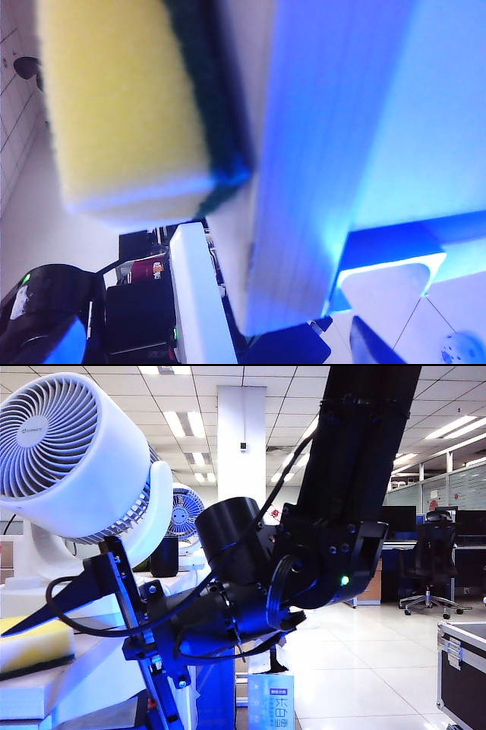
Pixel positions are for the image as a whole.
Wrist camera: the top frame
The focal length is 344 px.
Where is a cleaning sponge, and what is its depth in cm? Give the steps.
Pixel: (126, 113)
Endpoints: (50, 121), (237, 89)
Apparent size = √((237 - 50)² + (121 - 89)²) = 190 px
True size ≈ 3.3 cm
Distance from the camera = focal length × true size / apparent size = 344 × 3.3 / 190 = 6.0 cm
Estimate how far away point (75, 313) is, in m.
0.276
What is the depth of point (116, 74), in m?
0.061
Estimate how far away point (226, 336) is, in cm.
24.3
